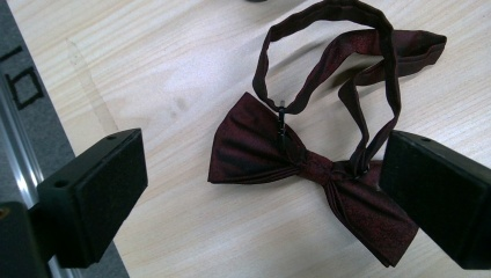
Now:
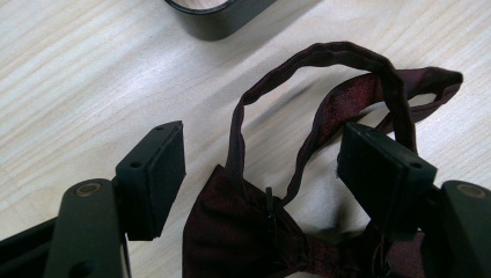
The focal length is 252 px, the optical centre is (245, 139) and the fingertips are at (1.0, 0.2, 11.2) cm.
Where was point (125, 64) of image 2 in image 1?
[190, 14]
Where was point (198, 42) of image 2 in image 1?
[244, 2]
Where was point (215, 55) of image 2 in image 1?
[256, 12]
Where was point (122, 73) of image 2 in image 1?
[186, 20]
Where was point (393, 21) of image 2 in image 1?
out of view
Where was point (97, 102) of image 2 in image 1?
[166, 40]
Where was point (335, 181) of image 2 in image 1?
[335, 119]
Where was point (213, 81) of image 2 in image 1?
[252, 31]
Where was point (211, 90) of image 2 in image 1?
[249, 38]
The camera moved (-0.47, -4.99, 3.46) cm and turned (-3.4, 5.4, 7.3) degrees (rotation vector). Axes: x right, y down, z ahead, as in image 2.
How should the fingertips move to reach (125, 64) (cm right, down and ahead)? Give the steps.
Same point in image 1: (190, 14)
Lens distortion: small
Corrected for the turn = (190, 14) rotated by (3.4, -5.4, -7.3) degrees = (145, 1)
Parallax in y = 1 - 64 = -63 px
Pixels from centre = 1 - 139 = -138 px
Depth = (focal length * move down - pixels from centre * move ahead) / parallax = (252 * (-4.99) - (-138) * 3.46) / (-63) = (-1257.48 - (-477.48)) / (-63) = -780 / (-63) = 12.4 cm
Right of the camera = (x - centre x) * depth / focal length = (125 - 245) * 12.4 / 252 = -5.9 cm
Down from the camera = (y - centre y) * depth / focal length = (64 - 139) * 12.4 / 252 = -3.7 cm
From the fingertips = (right, down, depth) - fingertips = (-5.9, -3.7, 12.4) - (1.0, 0.2, 11.2) = (-6.9, -3.9, 1.2) cm
Between the fingers? no
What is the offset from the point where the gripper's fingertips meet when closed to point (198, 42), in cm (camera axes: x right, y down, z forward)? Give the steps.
Same point in image 1: (244, 2)
Lens distortion: small
Corrected for the turn = (244, 2) rotated by (3.4, -5.4, -7.3) degrees = (201, -16)
Parallax in y = -16 - 42 = -58 px
Pixels from centre = -16 - 139 = -155 px
Depth = (focal length * move down - pixels from centre * move ahead) / parallax = (252 * (-4.99) - (-155) * 3.46) / (-58) = (-1257.48 - (-536.3)) / (-58) = -721.18 / (-58) = 12.4 cm
Right of the camera = (x - centre x) * depth / focal length = (198 - 245) * 12.4 / 252 = -2.3 cm
Down from the camera = (y - centre y) * depth / focal length = (42 - 139) * 12.4 / 252 = -4.8 cm
From the fingertips = (right, down, depth) - fingertips = (-2.3, -4.8, 12.4) - (1.0, 0.2, 11.2) = (-3.3, -5.0, 1.2) cm
Between the fingers? no
